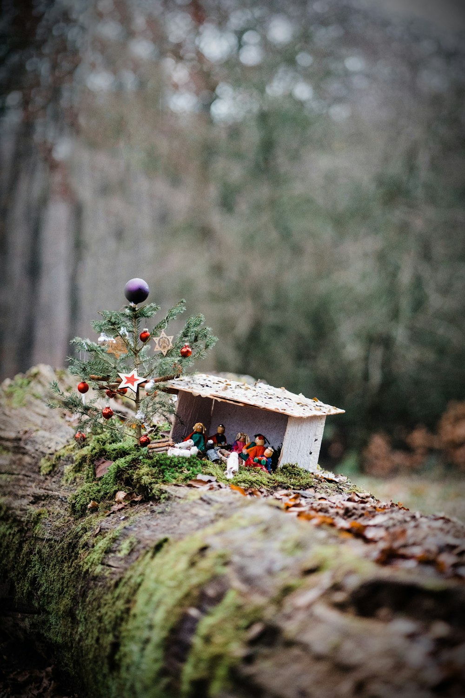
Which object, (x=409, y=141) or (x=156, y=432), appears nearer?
(x=156, y=432)

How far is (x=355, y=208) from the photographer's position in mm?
9008

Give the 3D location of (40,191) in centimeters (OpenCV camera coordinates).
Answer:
(-361, -295, 898)

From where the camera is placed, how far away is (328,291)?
8930 mm

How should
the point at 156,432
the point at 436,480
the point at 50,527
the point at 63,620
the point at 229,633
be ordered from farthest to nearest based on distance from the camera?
the point at 436,480 > the point at 156,432 > the point at 50,527 > the point at 63,620 > the point at 229,633

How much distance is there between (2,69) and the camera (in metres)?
8.38

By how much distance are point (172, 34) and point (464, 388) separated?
862 cm

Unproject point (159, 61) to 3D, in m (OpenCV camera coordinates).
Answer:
(-1.37, -5.39, 8.97)

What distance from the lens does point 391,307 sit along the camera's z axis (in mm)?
8977

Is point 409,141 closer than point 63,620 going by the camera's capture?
No

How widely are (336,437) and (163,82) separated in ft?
24.8

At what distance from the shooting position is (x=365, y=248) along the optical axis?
894 cm

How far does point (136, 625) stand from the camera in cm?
218

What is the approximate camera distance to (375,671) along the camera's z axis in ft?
5.07

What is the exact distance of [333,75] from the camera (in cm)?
900

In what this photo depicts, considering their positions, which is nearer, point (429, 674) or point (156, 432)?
point (429, 674)

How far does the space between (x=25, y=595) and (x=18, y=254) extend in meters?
7.25

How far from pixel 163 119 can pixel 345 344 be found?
548 cm

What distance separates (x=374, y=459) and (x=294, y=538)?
24.6ft

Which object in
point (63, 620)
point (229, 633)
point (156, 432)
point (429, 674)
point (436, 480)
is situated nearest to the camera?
point (429, 674)

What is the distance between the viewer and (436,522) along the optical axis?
94.3 inches

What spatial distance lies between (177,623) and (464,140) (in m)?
9.73

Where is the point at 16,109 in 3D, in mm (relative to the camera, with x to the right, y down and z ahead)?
(-3880, -4307, 8617)
